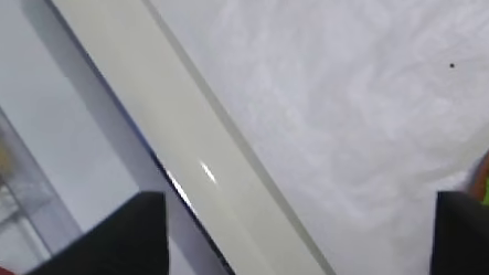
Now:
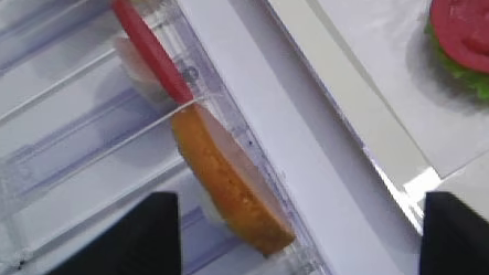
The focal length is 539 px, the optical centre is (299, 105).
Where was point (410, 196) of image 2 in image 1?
out of view
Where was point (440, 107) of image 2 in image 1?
out of view
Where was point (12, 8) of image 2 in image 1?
out of view
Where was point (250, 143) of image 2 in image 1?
out of view
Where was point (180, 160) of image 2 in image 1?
out of view
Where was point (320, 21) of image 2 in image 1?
[284, 218]
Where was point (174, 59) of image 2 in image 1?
out of view
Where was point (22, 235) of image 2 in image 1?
out of view
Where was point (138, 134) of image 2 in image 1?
out of view
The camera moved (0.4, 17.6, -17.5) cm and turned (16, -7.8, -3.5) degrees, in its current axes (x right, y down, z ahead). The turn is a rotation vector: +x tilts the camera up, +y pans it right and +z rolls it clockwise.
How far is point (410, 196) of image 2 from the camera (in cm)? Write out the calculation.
Same point in image 1: out of view, so can't triangulate
Estimated depth ≈ 33.4 cm
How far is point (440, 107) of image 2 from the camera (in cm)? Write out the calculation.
Same point in image 1: out of view, so can't triangulate
Estimated depth ≈ 35.3 cm
